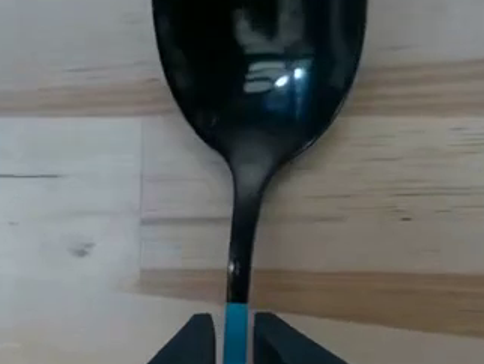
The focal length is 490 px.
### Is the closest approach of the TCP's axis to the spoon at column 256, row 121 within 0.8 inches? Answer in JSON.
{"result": false}

